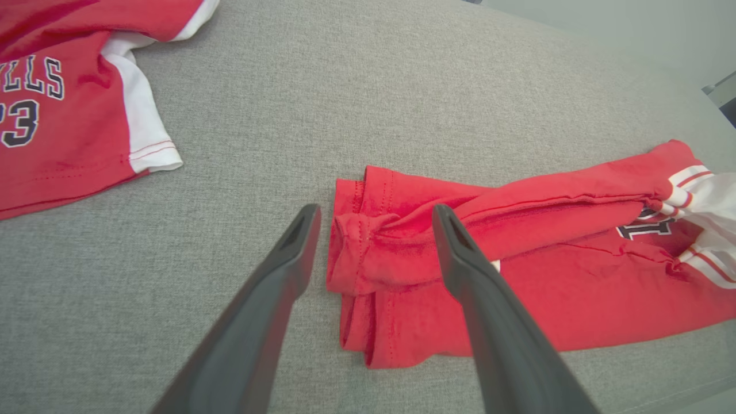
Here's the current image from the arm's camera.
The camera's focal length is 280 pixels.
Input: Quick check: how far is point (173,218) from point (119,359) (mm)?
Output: 74
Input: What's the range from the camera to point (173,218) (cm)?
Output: 15.9
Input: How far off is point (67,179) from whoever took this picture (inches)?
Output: 5.9
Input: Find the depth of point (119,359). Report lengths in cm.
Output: 13.3
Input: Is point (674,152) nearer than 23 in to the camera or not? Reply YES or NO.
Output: YES
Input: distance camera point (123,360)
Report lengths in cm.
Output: 13.3
